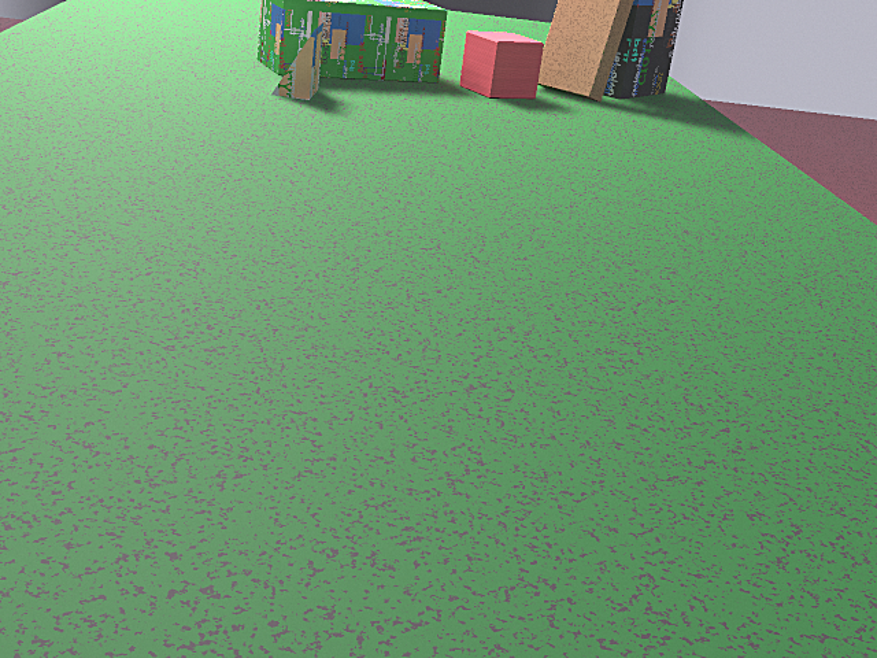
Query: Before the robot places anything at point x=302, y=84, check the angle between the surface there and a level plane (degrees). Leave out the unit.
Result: 89
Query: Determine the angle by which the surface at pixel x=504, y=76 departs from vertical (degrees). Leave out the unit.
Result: 0
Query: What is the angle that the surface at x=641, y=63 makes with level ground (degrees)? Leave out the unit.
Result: 90
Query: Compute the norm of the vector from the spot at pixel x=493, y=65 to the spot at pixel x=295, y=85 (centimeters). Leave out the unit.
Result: 19.4
